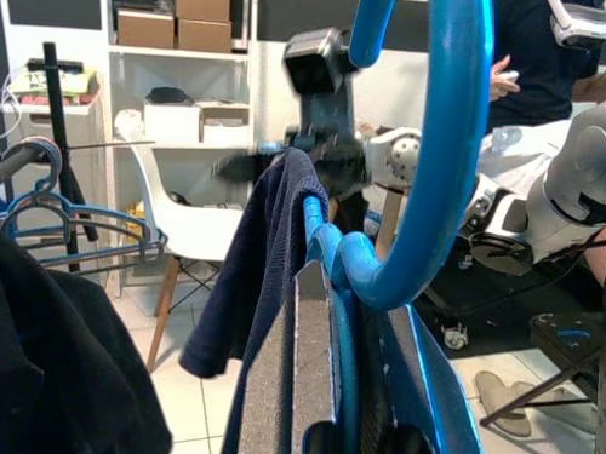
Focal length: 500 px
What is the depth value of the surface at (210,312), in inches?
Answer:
9.4 in
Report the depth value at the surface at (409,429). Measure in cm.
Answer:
6.3 cm
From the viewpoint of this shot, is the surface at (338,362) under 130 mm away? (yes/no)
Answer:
yes
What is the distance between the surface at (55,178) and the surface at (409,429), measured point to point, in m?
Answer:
0.637 m
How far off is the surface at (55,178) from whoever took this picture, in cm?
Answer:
60.7 cm
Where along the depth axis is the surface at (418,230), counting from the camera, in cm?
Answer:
6.1 cm
